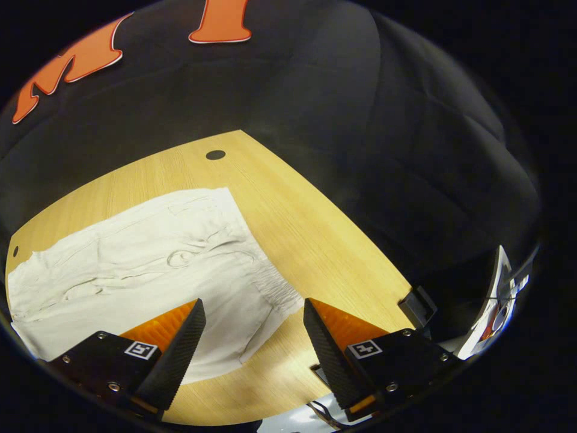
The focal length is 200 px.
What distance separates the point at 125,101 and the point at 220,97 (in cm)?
25.0

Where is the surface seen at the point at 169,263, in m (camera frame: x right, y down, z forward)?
(-0.166, 0.077, 0.226)

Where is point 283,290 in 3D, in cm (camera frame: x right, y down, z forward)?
(-0.4, 11.2, 24.1)

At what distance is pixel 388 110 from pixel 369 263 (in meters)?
0.59

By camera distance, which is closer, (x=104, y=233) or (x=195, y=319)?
(x=195, y=319)

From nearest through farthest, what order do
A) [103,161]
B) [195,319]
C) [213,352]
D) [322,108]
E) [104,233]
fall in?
[195,319] → [213,352] → [104,233] → [103,161] → [322,108]

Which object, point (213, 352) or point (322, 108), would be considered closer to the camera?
point (213, 352)

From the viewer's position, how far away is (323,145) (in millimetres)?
675

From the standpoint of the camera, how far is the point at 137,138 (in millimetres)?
331

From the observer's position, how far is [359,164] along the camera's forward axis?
0.70m

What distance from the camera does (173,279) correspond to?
0.693 feet

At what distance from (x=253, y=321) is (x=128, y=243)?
0.24m

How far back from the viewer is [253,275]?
24.5 cm

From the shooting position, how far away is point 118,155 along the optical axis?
12.81 inches

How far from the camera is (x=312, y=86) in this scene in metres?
0.45

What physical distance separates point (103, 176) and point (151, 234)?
1.090ft

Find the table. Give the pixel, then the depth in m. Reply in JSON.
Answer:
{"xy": [323, 240], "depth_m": 0.321}

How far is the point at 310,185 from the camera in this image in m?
0.42

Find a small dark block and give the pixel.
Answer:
(417, 305)
